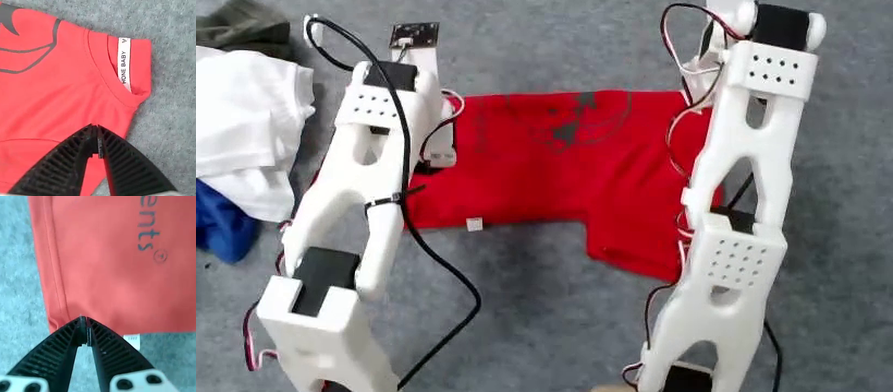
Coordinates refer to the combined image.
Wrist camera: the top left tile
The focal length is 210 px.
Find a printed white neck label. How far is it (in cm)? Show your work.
Location: (123, 61)
Edges: (123, 37), (124, 85)
Span in pixels = √((124 - 123)² + (85 - 37)²) = 48 px
Physical span ≈ 4.4 cm
Distance = focal length × physical span / span in pixels = 210 × 4.4 / 48 = 19.3 cm
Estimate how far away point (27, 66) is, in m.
0.21
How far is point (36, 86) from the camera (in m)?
0.21
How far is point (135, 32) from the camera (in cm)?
20.4
